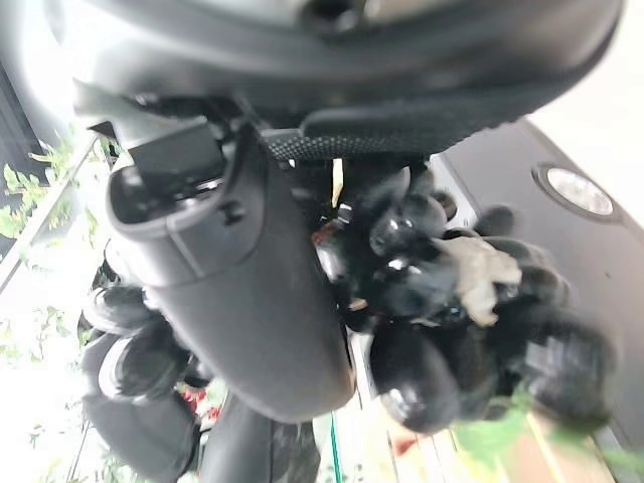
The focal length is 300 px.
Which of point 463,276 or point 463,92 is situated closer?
point 463,92

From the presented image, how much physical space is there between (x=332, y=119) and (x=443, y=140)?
0.093ft

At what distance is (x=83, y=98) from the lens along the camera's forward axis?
1.89 inches

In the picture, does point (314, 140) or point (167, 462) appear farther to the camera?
point (167, 462)

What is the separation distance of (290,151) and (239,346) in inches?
1.80

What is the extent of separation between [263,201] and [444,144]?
0.149 ft

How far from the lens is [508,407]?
8.6 centimetres

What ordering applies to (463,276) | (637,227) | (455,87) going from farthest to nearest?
1. (637,227)
2. (463,276)
3. (455,87)

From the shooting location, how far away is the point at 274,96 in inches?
1.92

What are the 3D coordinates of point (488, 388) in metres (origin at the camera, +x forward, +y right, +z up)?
(0.080, 0.044, -0.036)

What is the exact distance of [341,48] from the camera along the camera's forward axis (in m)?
0.042

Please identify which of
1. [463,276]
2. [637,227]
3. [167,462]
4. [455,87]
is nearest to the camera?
[455,87]

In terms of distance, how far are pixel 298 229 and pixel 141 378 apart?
8.2 cm

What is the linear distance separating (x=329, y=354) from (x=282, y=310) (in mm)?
22

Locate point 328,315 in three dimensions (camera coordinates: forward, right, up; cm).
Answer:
(7.7, 0.2, -1.7)

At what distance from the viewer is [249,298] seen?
6.0 centimetres

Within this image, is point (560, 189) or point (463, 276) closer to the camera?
point (463, 276)

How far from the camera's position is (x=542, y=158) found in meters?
0.700

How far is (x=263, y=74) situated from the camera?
0.044m

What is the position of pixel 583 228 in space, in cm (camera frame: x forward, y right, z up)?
(54.2, 47.3, 3.9)

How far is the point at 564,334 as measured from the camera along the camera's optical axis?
0.082m

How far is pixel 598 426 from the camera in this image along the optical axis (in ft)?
0.267
